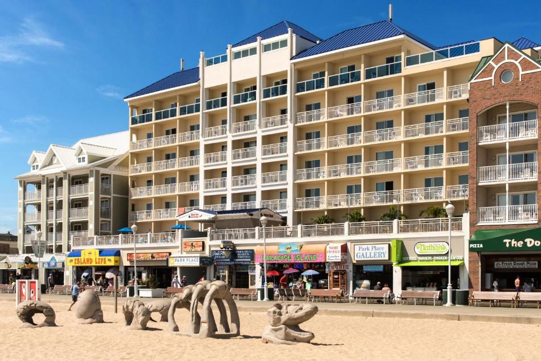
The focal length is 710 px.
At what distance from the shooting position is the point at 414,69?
165ft

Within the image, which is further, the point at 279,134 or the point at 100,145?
the point at 100,145

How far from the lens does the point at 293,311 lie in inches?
798

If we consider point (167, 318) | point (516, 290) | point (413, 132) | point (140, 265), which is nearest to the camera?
point (167, 318)

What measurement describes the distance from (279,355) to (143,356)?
351 centimetres

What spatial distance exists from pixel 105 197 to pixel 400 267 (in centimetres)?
3352

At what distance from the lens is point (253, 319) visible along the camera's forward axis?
30.4 metres

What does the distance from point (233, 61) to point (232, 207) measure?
41.1 ft

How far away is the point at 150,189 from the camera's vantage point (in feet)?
218

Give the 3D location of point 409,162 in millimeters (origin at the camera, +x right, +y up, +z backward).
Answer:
(9845, 1257, -50803)

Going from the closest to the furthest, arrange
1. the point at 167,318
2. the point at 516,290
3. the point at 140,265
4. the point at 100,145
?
the point at 167,318 → the point at 516,290 → the point at 140,265 → the point at 100,145

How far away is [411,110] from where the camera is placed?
5128 centimetres

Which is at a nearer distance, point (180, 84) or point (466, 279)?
point (466, 279)

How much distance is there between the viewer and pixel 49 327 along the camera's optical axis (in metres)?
26.3

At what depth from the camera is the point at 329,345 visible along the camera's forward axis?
67.8 feet

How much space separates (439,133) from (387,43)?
783cm

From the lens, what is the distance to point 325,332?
24.6 meters

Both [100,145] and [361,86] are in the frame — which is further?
[100,145]

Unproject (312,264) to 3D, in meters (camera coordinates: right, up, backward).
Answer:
(2.87, -5.71, -48.73)

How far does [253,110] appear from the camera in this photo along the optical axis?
60901 mm

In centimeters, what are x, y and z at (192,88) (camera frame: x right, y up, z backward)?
(-705, 835, -6493)

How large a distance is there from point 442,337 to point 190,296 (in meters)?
8.17

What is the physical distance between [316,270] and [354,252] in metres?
4.02
